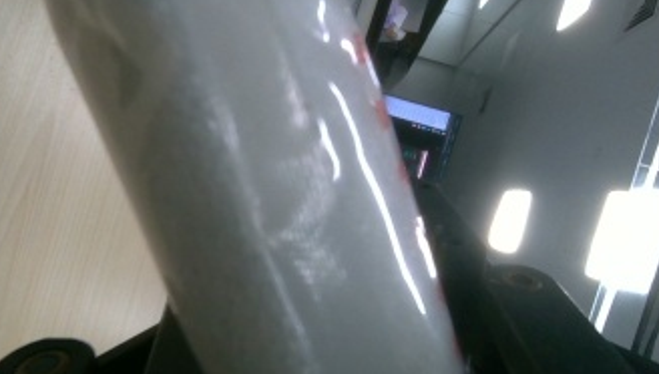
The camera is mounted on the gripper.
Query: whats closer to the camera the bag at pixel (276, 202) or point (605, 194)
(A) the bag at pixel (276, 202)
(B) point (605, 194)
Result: (A)
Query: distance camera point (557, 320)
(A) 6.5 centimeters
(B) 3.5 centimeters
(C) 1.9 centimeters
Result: (A)
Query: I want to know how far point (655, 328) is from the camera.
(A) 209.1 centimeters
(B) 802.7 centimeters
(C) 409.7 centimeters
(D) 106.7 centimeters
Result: (A)
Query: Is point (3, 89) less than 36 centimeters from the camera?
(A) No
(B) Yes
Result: (B)
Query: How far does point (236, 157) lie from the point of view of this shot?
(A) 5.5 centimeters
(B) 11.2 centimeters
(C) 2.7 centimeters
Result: (A)
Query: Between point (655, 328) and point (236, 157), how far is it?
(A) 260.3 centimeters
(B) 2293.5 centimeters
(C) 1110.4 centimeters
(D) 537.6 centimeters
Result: (A)
